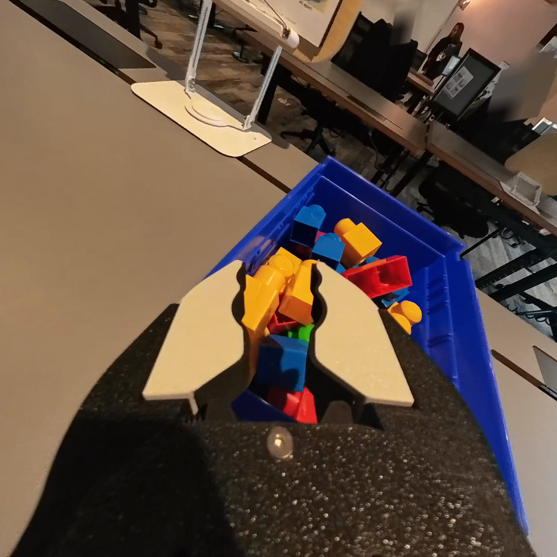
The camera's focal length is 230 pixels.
- Compared with the blue bin at pixel (446, 319), is the spot at pixel (438, 246) farther from the camera? Write 1 for yes and 0 for no.
- 1
- Which has the larger depth value, the spot at pixel (331, 3) or the spot at pixel (120, 184)? Reply in plain English.
- Looking at the spot at pixel (331, 3) and the spot at pixel (120, 184), the one further back is the spot at pixel (331, 3).
- Which object, the spot at pixel (188, 47) or the spot at pixel (501, 144), has more distance to the camera? Reply in plain English.
- When the spot at pixel (188, 47) and the spot at pixel (501, 144) are compared by camera distance, the farther is the spot at pixel (188, 47).
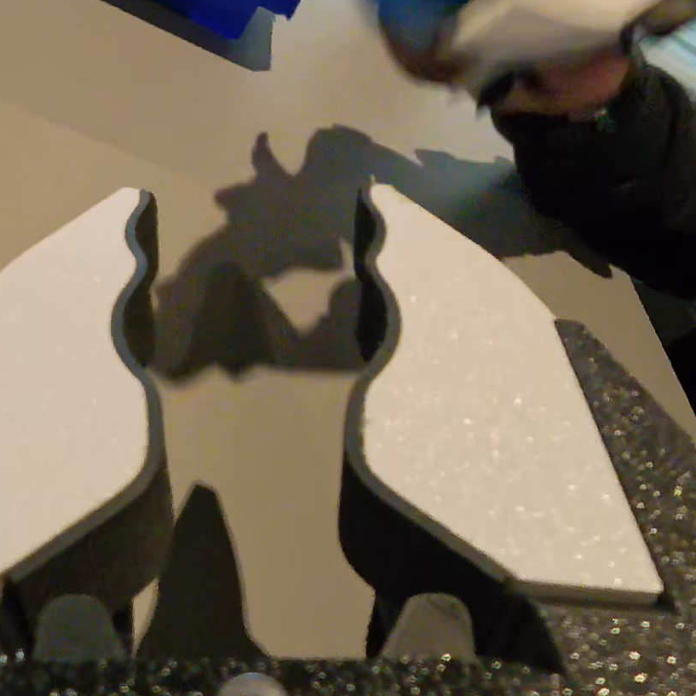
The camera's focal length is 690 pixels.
- Compared with the spot at pixel (507, 682), is the spot at pixel (237, 392) farther from the camera? Write 1 for yes and 0 for no.
- 1
- Which has the larger depth value, the spot at pixel (654, 247) or the spot at pixel (209, 481)? Reply in plain English.
- Looking at the spot at pixel (654, 247) and the spot at pixel (209, 481), the one further back is the spot at pixel (654, 247).
- Which object, the spot at pixel (329, 216) or the spot at pixel (277, 614), has more distance to the camera? Reply in plain English.
- When the spot at pixel (329, 216) and the spot at pixel (277, 614) are compared by camera distance, the farther is the spot at pixel (329, 216).
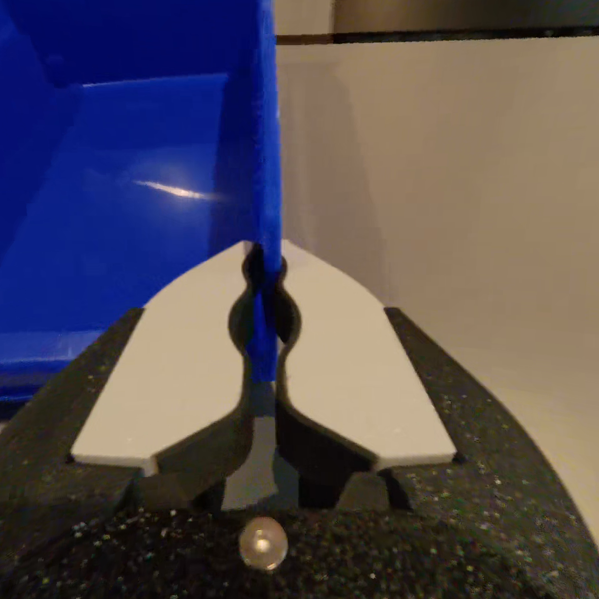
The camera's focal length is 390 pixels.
- Compared with the spot at pixel (9, 225), is the dark rectangular inset at pixel (482, 7) farther from the camera? Write 1 for yes and 0 for no.
- 1
- Which has the larger depth value, the matte grey table at pixel (507, 191) or the spot at pixel (493, 43)? Reply in plain English.
- Looking at the matte grey table at pixel (507, 191) and the spot at pixel (493, 43), the one further back is the spot at pixel (493, 43).
- Which object, the spot at pixel (530, 405) or the empty blue bin at pixel (12, 176), has more distance to the camera? Reply in plain English.
- When the spot at pixel (530, 405) and the empty blue bin at pixel (12, 176) are compared by camera distance, the farther is the empty blue bin at pixel (12, 176).
